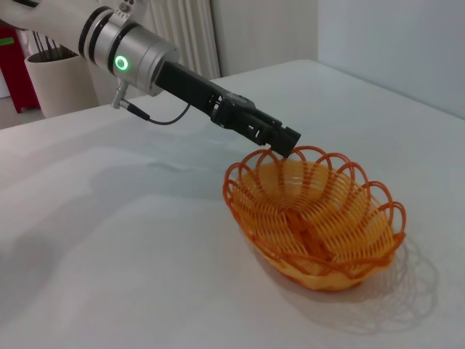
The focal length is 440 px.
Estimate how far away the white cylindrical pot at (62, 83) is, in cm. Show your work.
Real size ≈ 24.4 cm
Edge pixels: (34, 87), (87, 68)
Size in the image = √((87 − 34)² + (87 − 68)²) = 56 px
Distance from the camera = focal length × real size / size in the image = 440 × 24.4 / 56 = 191.7 cm
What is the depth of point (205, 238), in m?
0.410
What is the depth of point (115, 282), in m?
0.372
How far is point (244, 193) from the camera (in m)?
0.415
